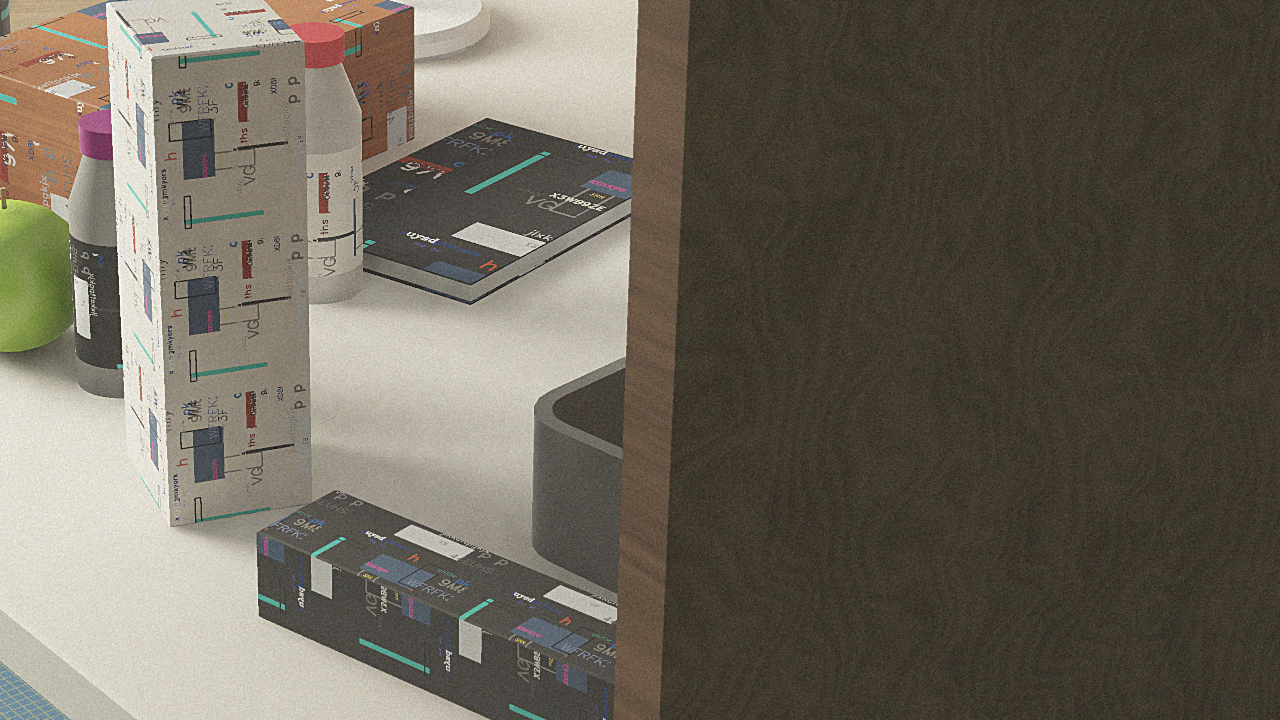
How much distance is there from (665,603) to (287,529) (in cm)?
38.1

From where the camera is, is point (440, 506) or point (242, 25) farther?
point (440, 506)

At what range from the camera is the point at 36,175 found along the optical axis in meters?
1.531

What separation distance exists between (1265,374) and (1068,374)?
10.6 cm

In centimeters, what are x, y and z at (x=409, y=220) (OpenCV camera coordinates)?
(-12.0, -7.3, 153.9)

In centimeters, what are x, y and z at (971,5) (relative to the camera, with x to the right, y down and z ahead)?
(9.2, -9.9, 82.4)

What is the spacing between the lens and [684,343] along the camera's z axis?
795mm

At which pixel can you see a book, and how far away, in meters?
(488, 208), 1.557 meters

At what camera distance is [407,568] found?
3.789ft

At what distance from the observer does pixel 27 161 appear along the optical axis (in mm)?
1531

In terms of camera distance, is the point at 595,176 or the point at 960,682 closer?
the point at 960,682

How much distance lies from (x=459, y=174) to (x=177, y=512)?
0.392 m

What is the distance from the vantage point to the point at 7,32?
165.7 centimetres

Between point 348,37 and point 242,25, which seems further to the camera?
point 348,37

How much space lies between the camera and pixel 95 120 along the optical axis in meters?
1.333

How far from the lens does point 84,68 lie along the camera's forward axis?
153.4cm

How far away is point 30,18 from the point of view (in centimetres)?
295.5

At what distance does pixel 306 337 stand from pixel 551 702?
22.4 centimetres
